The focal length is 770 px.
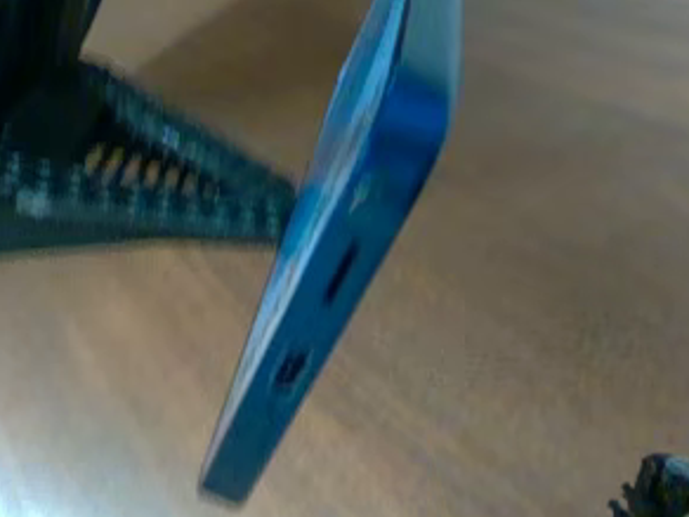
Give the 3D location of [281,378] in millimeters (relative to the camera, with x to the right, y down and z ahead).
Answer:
(-8, 15, 100)

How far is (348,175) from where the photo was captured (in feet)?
0.266

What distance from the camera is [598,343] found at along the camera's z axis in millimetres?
402

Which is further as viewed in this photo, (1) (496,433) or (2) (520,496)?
(1) (496,433)

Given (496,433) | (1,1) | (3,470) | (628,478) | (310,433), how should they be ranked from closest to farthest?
(1,1)
(628,478)
(496,433)
(310,433)
(3,470)

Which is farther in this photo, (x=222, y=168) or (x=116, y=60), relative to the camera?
(x=116, y=60)

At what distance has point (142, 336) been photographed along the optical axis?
20.76 inches

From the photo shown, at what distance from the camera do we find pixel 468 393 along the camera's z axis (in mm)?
410

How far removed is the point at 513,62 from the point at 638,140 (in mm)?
141

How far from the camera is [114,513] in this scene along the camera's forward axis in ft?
1.417

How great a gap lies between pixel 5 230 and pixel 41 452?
0.370 meters

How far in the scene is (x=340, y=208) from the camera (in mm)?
81

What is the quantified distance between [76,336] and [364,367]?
0.772 ft

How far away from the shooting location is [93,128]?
6.99 inches

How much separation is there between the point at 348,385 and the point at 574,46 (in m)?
0.321

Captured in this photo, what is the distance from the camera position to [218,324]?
1.670 ft

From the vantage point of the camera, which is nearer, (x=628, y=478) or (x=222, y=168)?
(x=222, y=168)

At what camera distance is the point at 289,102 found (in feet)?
2.223

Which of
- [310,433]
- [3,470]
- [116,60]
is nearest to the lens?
[310,433]

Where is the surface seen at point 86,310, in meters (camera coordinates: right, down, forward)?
(-0.197, 0.040, 0.572)

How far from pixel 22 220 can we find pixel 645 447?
0.297m

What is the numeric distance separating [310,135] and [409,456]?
12.37 inches

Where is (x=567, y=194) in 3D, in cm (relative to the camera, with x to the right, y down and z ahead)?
(13.5, -4.0, 48.2)
